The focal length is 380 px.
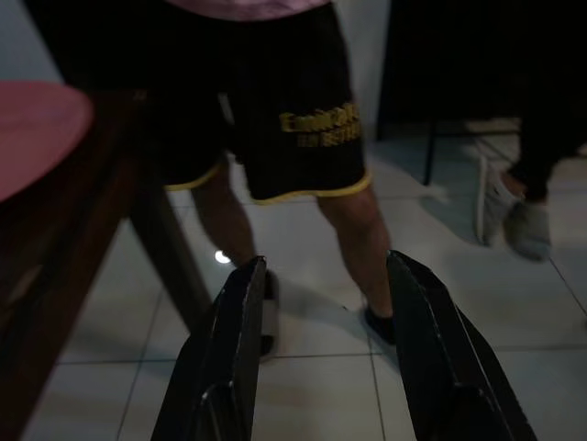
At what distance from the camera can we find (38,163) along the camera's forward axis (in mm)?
293

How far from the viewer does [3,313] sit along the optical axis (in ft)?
0.763

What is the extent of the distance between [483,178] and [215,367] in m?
1.133

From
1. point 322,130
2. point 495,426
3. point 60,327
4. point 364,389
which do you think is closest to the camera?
point 495,426

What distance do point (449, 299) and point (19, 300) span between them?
26.8 centimetres

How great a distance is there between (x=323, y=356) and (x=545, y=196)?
80.8cm

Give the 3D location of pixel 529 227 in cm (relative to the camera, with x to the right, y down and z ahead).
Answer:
(68.6, 2.3, 108.9)

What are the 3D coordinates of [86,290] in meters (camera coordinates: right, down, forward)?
(-0.178, 0.061, 0.316)

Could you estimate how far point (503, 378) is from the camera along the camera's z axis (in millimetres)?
67

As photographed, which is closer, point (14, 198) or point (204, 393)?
point (204, 393)

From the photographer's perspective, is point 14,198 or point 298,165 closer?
point 14,198

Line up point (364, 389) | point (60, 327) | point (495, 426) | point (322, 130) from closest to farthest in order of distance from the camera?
1. point (495, 426)
2. point (60, 327)
3. point (322, 130)
4. point (364, 389)

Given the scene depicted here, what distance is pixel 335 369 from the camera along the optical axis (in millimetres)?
860

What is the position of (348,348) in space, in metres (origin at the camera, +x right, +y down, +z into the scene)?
(0.125, 0.310, 0.895)

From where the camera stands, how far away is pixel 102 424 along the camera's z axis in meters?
0.805

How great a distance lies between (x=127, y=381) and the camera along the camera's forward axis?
867 mm

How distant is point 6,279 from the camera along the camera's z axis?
0.248 meters

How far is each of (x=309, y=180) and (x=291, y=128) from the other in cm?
9.0

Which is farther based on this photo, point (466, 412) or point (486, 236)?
point (486, 236)

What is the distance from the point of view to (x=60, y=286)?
10.82 inches

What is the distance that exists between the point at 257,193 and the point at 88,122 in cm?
30.0

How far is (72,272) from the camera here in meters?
0.291

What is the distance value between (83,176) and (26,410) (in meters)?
0.176
